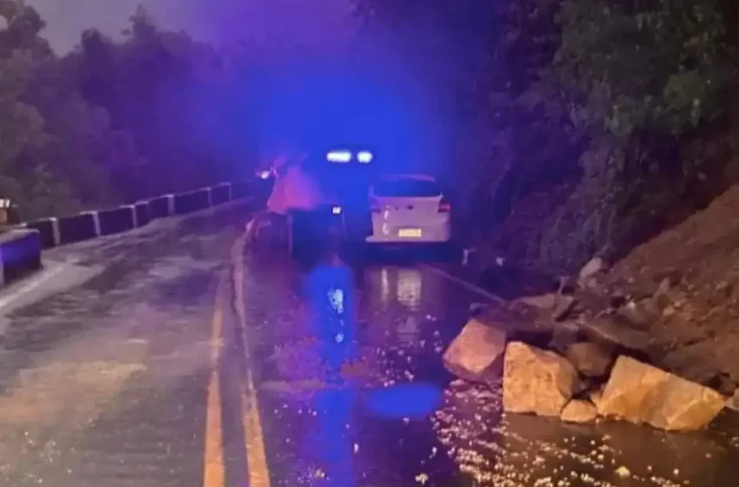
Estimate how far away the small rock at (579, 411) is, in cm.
931.2
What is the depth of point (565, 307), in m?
12.414
